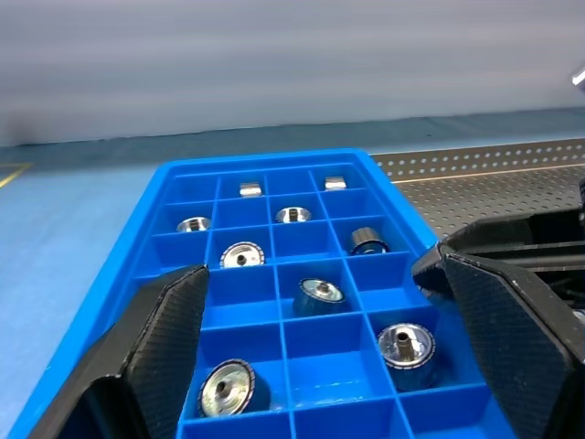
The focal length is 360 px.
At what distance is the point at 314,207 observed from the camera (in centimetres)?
36.8

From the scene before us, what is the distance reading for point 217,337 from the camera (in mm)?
218

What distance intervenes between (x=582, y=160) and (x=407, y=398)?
514 mm

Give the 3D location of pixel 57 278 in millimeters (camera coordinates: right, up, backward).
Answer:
(-212, -49, -322)

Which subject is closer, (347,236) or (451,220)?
(347,236)

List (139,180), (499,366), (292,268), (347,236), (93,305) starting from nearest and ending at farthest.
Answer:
(499,366) → (93,305) → (292,268) → (347,236) → (139,180)

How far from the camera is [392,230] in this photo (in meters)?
0.303

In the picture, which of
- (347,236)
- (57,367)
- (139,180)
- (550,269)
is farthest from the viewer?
(139,180)

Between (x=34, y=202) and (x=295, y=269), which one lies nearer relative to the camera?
(x=295, y=269)

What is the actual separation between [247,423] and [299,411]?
0.026m

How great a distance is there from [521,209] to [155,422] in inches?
17.91

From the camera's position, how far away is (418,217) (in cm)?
28.4

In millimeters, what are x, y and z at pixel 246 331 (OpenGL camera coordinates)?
(-28, -66, -219)

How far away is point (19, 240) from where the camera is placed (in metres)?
0.379

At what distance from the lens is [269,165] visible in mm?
410

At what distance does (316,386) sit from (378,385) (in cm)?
3.8

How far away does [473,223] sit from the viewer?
0.195 m

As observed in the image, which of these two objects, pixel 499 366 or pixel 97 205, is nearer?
pixel 499 366

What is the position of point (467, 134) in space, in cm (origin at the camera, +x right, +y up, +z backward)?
(30.5, 15.4, -62.2)

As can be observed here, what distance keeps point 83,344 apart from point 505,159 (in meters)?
0.526

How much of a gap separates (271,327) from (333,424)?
66 mm

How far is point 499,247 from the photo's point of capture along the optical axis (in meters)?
0.182

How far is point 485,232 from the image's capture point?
0.188 m
